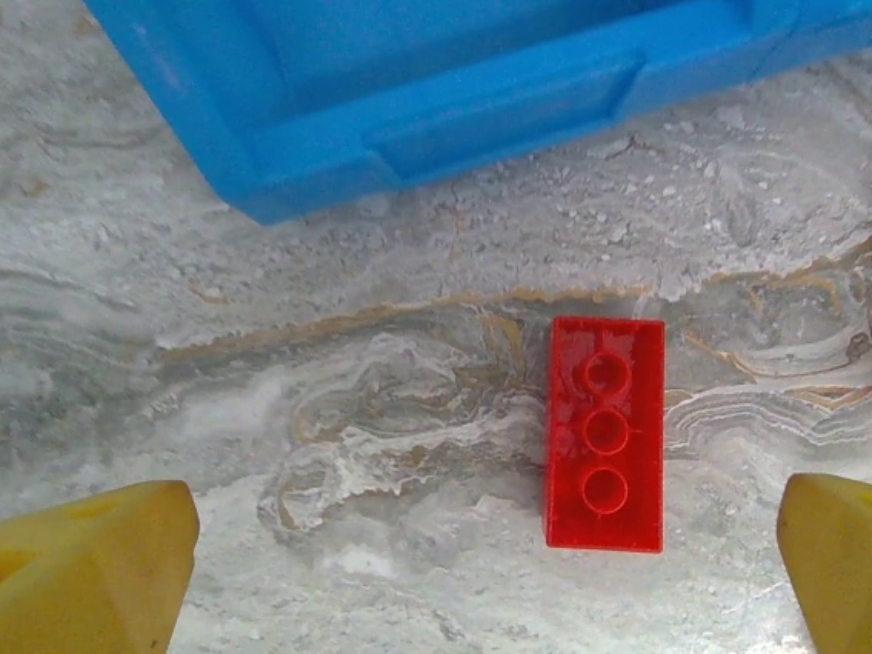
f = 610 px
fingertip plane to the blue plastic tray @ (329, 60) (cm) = 15.4
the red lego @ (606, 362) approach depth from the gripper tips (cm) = 8.0
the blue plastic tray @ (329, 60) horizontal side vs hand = left
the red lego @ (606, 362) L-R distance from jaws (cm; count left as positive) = -3.6
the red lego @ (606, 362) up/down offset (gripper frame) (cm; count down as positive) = 2.4
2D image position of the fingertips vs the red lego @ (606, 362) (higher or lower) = lower
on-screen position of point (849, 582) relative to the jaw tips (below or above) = below
